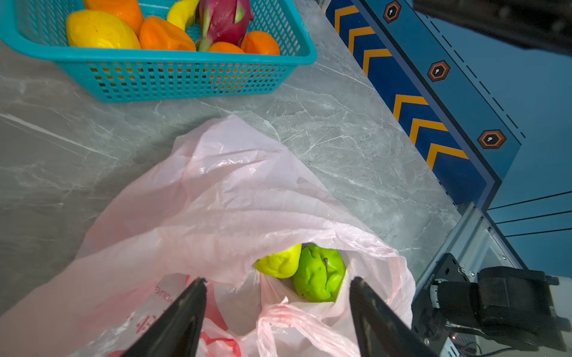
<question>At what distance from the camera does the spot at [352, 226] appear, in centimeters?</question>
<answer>17.9 cm from the camera.</answer>
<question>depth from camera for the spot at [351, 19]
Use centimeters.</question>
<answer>62.8 cm or so.</answer>
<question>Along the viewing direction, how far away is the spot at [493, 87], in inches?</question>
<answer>That's 17.4 in.</answer>
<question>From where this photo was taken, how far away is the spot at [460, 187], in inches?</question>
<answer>The depth is 21.8 in.</answer>
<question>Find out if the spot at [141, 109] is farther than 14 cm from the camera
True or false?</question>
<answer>true</answer>
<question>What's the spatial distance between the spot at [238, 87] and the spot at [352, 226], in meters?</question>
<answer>I'd say 0.276 m.</answer>
